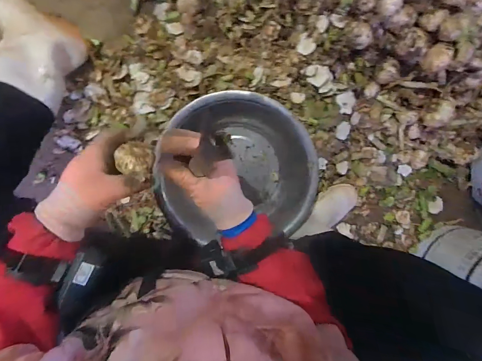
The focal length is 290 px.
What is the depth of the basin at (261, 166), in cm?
60.2
